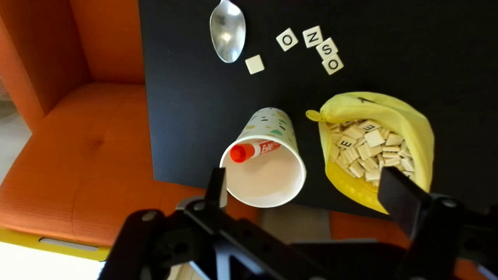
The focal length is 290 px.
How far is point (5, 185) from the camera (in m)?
0.627
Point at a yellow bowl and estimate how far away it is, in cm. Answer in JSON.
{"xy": [422, 144], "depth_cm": 30.9}
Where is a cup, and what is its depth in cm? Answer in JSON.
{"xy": [276, 123], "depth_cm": 31.5}
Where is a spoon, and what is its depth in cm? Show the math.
Position in the image: (228, 33)
Edges: (210, 31), (245, 31)
Apparent size = 245 - 210 = 35 px
Real size ~ 4.0 cm
Depth = focal length * real size / apparent size = 290 * 4.0 / 35 = 33.1 cm
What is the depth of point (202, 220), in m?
0.105
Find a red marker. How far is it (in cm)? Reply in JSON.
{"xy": [253, 151], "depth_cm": 29.1}
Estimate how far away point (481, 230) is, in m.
0.110
